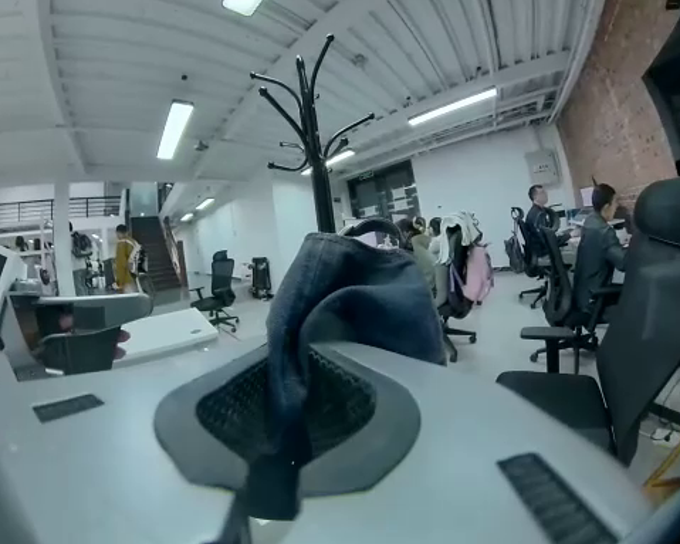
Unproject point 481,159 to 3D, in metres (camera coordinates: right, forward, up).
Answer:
(2.760, 3.445, 1.948)

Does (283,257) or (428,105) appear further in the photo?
(283,257)

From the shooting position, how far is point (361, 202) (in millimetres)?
5197

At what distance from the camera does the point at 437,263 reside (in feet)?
5.655

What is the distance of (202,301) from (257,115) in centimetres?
275.8

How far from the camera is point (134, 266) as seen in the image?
7.325ft

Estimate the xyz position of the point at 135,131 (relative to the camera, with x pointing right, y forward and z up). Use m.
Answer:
(-2.525, 1.544, 1.704)

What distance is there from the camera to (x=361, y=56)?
1.537 meters

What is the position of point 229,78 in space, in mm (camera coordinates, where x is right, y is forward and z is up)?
(-1046, 1422, 1935)

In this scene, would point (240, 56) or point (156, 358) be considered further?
point (240, 56)

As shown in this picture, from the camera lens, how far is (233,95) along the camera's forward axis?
1701 mm

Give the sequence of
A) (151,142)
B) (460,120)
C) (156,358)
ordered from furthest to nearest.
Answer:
(460,120) → (151,142) → (156,358)

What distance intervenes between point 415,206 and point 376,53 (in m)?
3.309

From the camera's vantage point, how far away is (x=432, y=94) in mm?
2382

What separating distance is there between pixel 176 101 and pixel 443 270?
105.43 inches

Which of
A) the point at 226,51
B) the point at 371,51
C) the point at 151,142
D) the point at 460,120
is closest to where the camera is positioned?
the point at 226,51

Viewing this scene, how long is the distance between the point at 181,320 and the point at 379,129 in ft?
12.078

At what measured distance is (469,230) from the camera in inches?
61.73

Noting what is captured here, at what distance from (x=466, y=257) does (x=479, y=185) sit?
2.936 meters

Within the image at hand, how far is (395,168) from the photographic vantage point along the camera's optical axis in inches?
175.65

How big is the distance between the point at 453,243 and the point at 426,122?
291.9cm

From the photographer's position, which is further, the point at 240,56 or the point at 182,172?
the point at 182,172

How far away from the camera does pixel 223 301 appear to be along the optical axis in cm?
273.2
